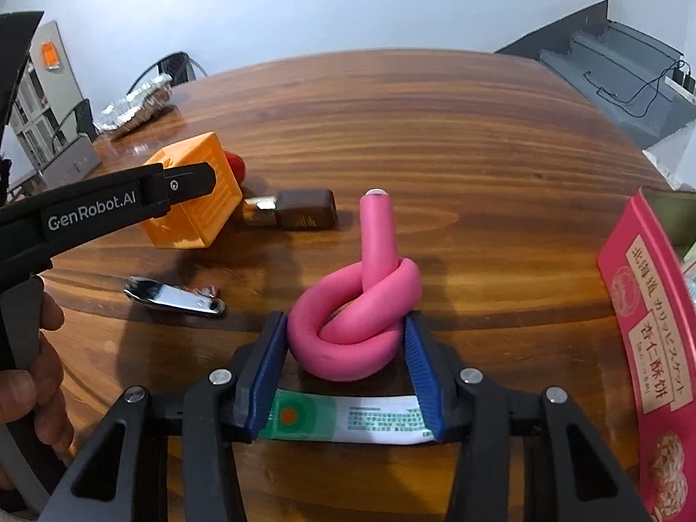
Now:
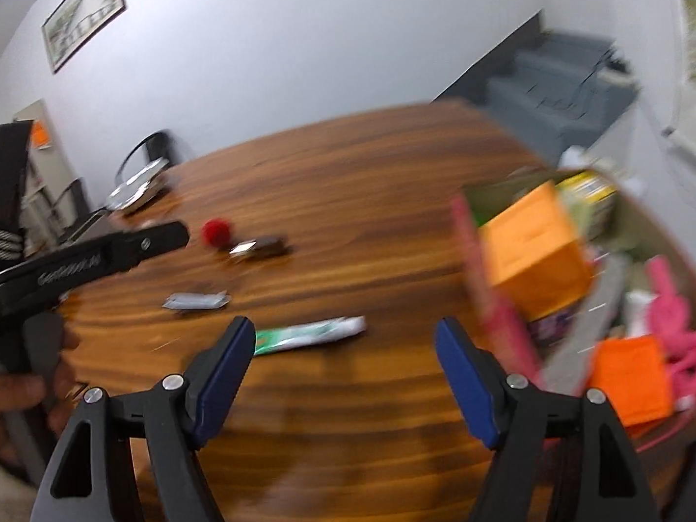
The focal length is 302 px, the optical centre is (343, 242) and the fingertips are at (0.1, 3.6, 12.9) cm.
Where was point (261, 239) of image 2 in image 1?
[291, 193]
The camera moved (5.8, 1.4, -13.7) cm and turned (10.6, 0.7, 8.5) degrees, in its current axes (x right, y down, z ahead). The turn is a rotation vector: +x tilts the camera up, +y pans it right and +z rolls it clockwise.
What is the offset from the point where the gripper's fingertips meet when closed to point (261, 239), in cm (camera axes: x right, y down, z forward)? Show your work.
In image 1: (291, 193)
Lens distortion: too large to triangulate
Estimated depth ≈ 33.1 cm
Right of the camera ≈ -9.3 cm
Down from the camera ≈ -0.3 cm
From the fingertips = (right, down, depth) - fingertips = (-9.3, -0.3, 33.1) - (0.1, 3.6, 12.9) = (-9.4, -3.9, 20.2) cm
Between the fingers? no
